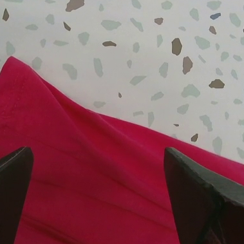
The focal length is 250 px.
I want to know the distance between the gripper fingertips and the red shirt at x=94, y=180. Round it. 0.08 m
